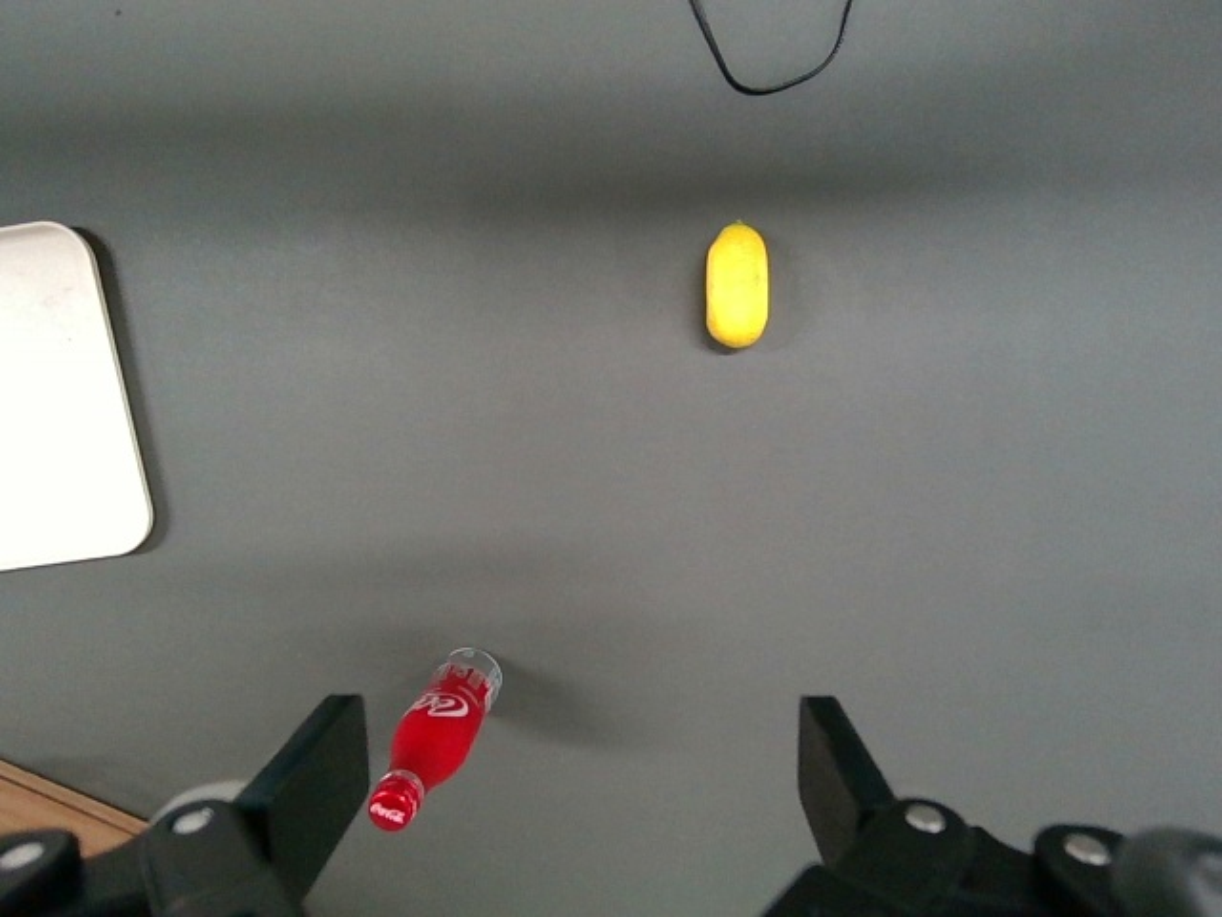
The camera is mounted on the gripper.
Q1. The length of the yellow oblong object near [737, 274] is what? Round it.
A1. Probably 3 in.

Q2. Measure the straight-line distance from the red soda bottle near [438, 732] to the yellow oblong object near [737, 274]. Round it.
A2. About 14 in, straight-line.

